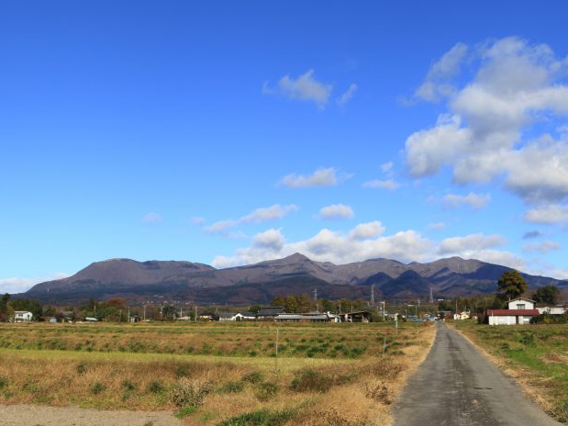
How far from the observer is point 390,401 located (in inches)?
819

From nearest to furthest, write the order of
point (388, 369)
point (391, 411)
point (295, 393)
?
1. point (391, 411)
2. point (295, 393)
3. point (388, 369)

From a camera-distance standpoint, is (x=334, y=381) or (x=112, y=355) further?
(x=112, y=355)

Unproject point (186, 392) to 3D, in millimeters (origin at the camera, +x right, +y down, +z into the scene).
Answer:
(-4337, 7996, 24266)

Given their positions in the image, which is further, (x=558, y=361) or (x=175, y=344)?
(x=175, y=344)

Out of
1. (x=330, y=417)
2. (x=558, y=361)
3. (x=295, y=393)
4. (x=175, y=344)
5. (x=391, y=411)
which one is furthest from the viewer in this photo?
(x=175, y=344)

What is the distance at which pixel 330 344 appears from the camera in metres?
60.2

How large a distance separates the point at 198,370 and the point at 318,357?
808 inches

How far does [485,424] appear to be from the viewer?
663 inches

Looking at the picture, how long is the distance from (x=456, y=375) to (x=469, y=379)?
2.03m

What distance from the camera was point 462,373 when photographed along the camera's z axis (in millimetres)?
31448

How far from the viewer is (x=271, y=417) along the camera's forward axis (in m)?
17.3

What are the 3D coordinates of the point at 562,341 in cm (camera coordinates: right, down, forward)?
(3270, 1501, 6426)

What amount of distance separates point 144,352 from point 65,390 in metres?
29.0

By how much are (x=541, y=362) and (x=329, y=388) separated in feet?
71.5

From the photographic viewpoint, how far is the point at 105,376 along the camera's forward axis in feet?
92.2

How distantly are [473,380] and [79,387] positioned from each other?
20.0 meters

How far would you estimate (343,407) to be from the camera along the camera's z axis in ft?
54.8

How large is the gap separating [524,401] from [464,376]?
8.38m

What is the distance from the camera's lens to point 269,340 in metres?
67.3

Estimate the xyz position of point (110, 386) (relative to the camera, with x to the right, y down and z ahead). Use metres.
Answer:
(-8.63, 8.61, 27.05)

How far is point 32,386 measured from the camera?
27.4m

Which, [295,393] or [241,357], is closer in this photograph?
[295,393]
